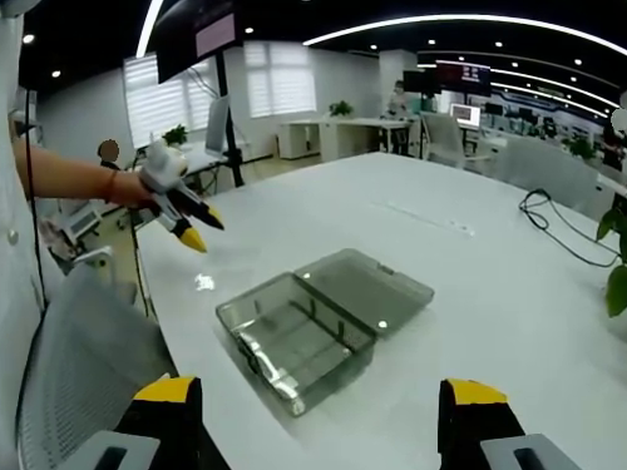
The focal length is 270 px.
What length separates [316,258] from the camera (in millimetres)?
459

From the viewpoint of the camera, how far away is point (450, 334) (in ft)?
0.921

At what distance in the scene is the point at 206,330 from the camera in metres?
0.324

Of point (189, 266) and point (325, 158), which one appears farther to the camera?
point (325, 158)

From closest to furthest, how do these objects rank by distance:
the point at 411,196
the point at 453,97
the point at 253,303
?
the point at 253,303, the point at 411,196, the point at 453,97

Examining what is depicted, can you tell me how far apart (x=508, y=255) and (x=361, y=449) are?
446 mm

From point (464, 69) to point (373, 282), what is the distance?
267.4 centimetres

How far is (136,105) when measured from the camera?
11.660 ft

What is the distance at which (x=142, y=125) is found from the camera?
373.6 centimetres

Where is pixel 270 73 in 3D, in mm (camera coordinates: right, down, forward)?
(-879, -3302, 4636)

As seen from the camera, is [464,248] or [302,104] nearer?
[464,248]

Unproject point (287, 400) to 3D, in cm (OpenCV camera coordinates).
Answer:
(-2.2, 13.6, 18.9)

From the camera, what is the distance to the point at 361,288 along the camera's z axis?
0.341 meters

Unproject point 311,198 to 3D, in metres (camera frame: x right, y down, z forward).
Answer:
(-0.005, -0.101, 0.733)

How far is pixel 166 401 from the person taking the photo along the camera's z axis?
0.078 metres

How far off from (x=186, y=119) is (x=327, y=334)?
5.057 metres

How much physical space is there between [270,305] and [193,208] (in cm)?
24.4

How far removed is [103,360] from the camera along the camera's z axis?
19.4 centimetres

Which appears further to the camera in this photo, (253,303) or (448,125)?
(448,125)

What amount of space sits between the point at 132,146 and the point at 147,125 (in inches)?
17.27

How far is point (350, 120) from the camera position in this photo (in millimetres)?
3630

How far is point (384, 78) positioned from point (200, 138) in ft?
13.318

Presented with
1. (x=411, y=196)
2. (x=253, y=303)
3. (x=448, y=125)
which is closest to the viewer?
(x=253, y=303)
